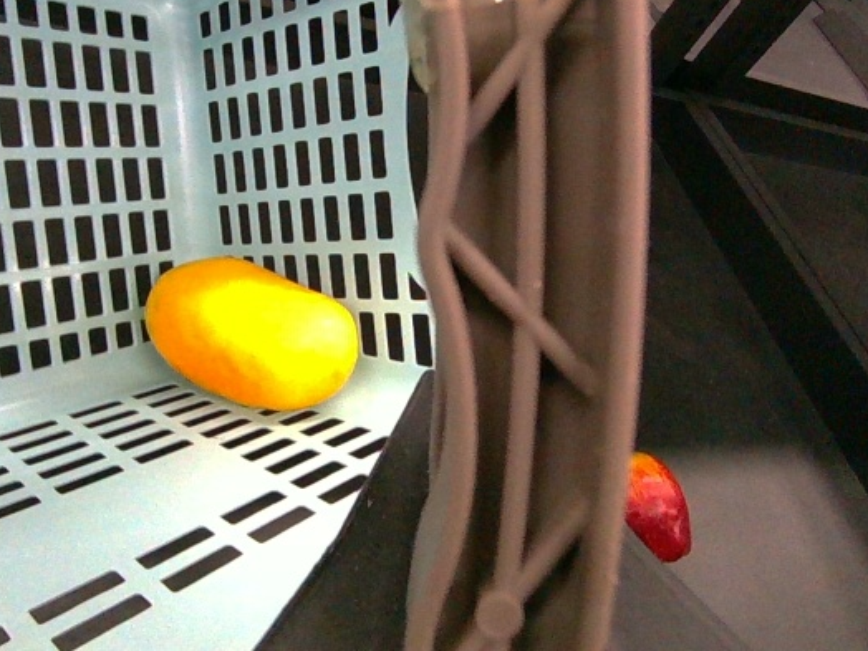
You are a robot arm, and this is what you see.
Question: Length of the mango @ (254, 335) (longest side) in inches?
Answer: 3.9 inches

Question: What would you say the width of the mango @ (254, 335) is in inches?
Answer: 2.3 inches

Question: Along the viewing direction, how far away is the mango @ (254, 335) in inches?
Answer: 11.1 inches

